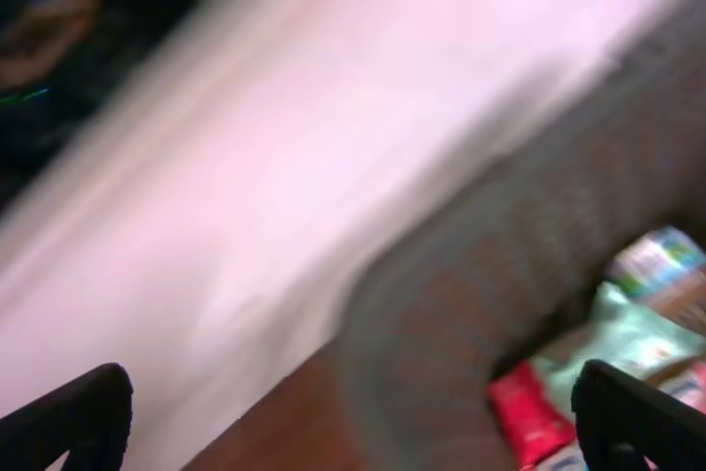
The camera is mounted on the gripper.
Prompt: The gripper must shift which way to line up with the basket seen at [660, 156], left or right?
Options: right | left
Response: right

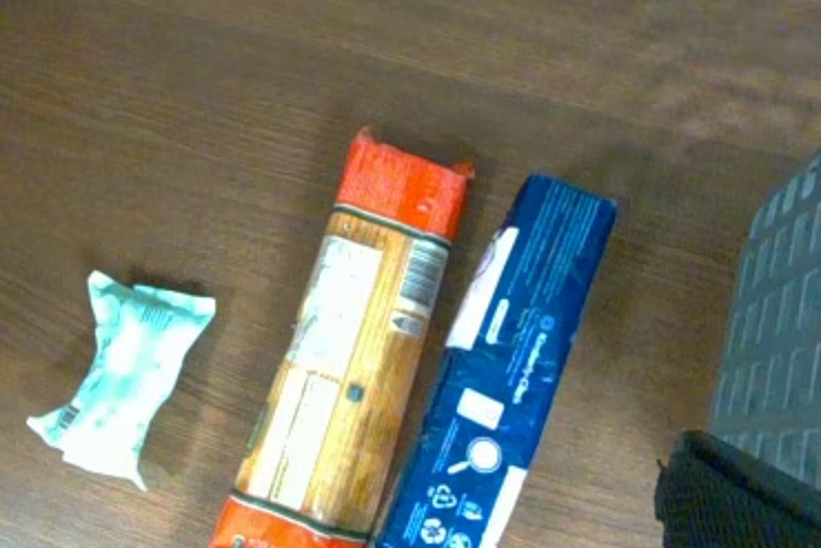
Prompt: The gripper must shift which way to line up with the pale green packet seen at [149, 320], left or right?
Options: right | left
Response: left

